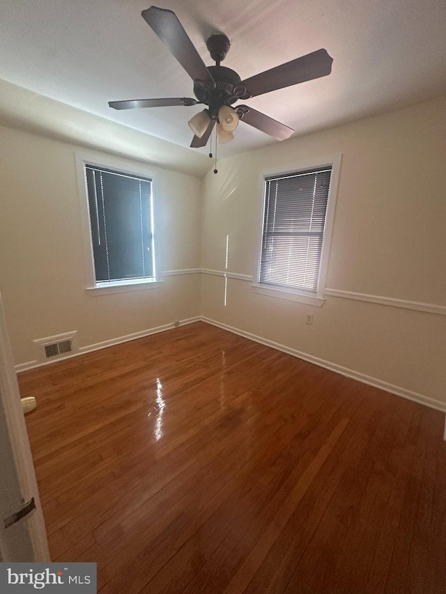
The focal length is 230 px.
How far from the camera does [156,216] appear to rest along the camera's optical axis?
3285 millimetres

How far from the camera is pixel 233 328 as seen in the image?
3654mm

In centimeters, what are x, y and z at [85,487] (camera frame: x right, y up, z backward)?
(-80, -111, -133)

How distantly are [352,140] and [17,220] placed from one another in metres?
3.37

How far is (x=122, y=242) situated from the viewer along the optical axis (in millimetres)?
3078

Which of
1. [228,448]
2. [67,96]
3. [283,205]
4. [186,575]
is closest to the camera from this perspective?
[186,575]

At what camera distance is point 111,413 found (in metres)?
1.90

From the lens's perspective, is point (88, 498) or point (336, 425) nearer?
point (88, 498)

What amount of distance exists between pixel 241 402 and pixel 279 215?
7.33 ft

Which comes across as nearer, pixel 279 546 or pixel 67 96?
pixel 279 546

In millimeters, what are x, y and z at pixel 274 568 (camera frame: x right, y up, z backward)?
(230, -1223, -1028)

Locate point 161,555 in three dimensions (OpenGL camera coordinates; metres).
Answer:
(-0.29, -1.20, -1.06)

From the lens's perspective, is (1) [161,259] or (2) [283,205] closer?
(2) [283,205]

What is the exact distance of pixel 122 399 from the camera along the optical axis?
2066 millimetres

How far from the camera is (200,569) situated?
3.33 feet

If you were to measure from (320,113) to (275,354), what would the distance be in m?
2.59

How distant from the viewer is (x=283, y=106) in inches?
78.7

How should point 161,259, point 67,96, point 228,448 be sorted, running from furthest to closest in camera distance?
point 161,259, point 67,96, point 228,448

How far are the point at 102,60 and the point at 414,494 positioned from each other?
3362 millimetres

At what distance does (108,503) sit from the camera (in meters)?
1.25

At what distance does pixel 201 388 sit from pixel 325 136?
289 cm

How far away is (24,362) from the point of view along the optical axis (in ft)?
7.98

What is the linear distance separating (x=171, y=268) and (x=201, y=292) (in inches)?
29.7
